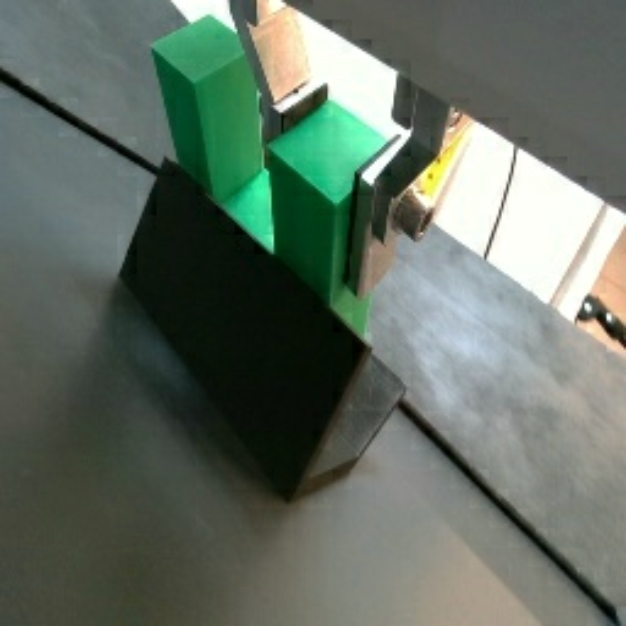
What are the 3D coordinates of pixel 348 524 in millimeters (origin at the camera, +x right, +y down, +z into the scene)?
(16, 59, 143)

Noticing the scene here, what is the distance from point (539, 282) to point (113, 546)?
1.730 feet

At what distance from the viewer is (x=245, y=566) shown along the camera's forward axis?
9.7 cm

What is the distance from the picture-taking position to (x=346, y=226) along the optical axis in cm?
11.9

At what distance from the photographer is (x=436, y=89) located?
72 millimetres

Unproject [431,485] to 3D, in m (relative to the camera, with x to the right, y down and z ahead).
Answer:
(0.079, 0.080, 0.238)

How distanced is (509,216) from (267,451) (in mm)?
504

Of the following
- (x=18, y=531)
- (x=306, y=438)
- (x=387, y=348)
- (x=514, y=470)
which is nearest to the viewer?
(x=18, y=531)

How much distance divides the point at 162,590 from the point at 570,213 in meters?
0.561

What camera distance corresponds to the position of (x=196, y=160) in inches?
6.50

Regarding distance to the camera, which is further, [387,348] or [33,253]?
[387,348]

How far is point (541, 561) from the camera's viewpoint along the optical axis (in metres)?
0.266

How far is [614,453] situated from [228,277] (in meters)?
0.354

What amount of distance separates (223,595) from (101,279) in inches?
4.89

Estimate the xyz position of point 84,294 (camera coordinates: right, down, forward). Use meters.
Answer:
(-0.087, -0.006, 0.149)

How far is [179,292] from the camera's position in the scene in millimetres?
163

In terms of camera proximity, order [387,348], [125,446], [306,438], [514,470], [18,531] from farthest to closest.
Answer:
[387,348], [514,470], [306,438], [125,446], [18,531]

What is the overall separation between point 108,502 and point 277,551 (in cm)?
4.7

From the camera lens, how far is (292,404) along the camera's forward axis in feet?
0.436

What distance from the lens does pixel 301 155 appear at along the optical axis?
120 millimetres

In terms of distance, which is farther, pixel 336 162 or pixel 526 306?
pixel 526 306

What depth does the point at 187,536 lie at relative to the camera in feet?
0.303
